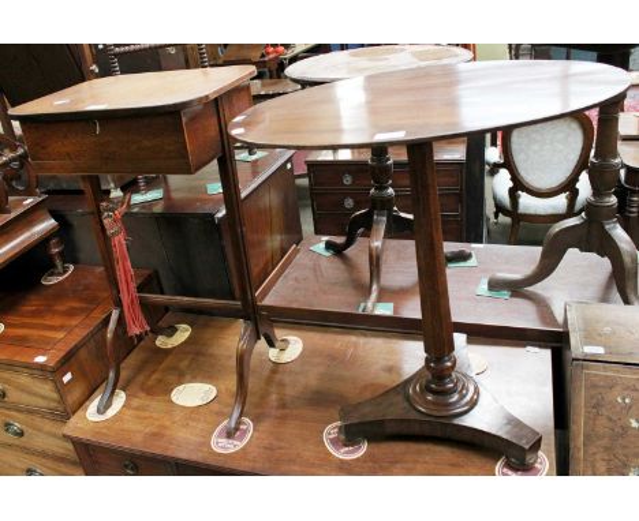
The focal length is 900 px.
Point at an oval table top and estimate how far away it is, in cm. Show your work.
Location: (429, 104)
Endpoints: (230, 128), (628, 79)
Span in pixels = sqrt((628 - 230)^2 + (128 - 79)^2) = 401 px
Real span ≈ 74.5 cm
Distance = focal length * real span / span in pixels = 900 * 74.5 / 401 = 167.2 cm
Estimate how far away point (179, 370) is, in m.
2.25
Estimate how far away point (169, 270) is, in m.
2.43
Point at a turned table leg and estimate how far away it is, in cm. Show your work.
Location: (438, 375)
Endpoints: (408, 146), (449, 438)
Span in pixels = sqrt((449 - 408)^2 + (438 - 146)^2) = 295 px
Real span ≈ 61.1 cm
Distance = focal length * real span / span in pixels = 900 * 61.1 / 295 = 186.4 cm
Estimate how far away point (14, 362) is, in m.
2.13
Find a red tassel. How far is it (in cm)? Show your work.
Location: (124, 274)
Endpoints: (112, 213), (137, 333)
Span in pixels = sqrt((137 - 112)^2 + (333 - 213)^2) = 123 px
Real span ≈ 28.7 cm
Distance = focal length * real span / span in pixels = 900 * 28.7 / 123 = 210.0 cm
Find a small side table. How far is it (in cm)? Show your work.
Location: (380, 154)
Endpoints: (372, 310), (380, 45)
Span in pixels = sqrt((380 - 372)^2 + (310 - 45)^2) = 265 px
Real span ≈ 72.4 cm
Distance = focal length * real span / span in pixels = 900 * 72.4 / 265 = 245.9 cm
